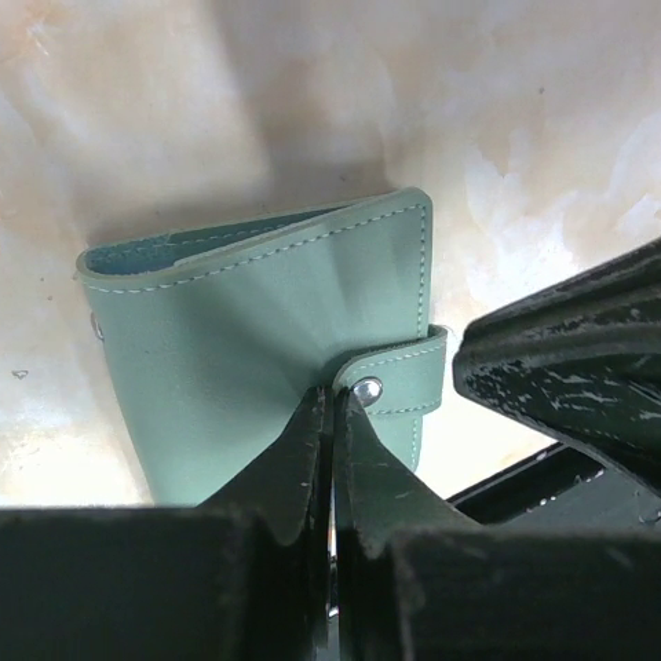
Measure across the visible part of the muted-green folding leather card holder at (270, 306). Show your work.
Actual size ~ 7.6 cm
Edges: (113, 384), (429, 325)
Apparent size = sqrt((429 - 113)**2 + (384 - 325)**2) = 321 px
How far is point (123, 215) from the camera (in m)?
0.12
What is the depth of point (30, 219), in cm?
11.5
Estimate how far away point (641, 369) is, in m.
0.09
